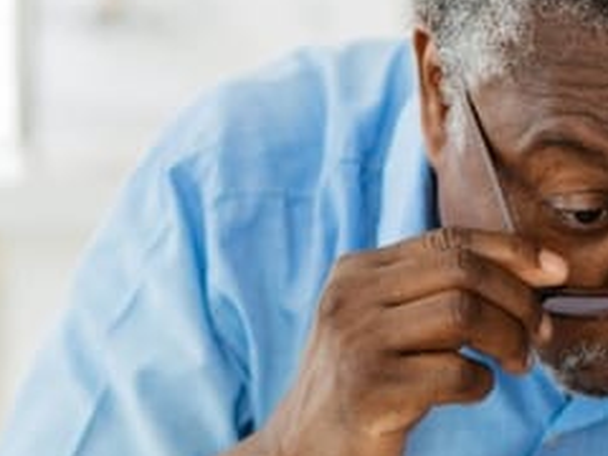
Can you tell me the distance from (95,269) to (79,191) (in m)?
0.63

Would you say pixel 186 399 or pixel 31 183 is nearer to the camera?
pixel 186 399

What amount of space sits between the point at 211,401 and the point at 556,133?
27 cm

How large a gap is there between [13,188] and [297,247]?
70cm

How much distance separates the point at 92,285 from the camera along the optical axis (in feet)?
3.84

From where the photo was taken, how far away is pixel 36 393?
1150mm

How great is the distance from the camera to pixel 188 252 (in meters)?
1.13

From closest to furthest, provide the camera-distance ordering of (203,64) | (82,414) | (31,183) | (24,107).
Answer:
1. (82,414)
2. (31,183)
3. (24,107)
4. (203,64)

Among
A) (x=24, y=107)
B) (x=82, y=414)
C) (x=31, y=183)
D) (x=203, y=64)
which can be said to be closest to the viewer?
(x=82, y=414)

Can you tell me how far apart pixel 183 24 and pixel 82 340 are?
15.1 ft

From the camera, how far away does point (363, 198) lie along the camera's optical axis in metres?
1.17

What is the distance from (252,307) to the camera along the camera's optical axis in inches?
44.1

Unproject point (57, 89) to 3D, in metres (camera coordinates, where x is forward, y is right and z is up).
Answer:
(5.74, -0.73, 0.41)

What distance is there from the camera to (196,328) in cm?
111

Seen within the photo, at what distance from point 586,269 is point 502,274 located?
0.20ft

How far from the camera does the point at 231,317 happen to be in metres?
1.12

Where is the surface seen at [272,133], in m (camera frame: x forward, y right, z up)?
(1.19, -0.02, 0.06)

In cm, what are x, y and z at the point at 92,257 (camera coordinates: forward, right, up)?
(119, -13, -2)

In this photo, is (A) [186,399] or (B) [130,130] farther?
(B) [130,130]

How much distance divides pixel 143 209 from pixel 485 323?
30 centimetres

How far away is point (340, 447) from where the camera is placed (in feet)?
3.16

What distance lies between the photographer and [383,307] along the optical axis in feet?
3.14

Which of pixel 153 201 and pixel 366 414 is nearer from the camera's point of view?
pixel 366 414
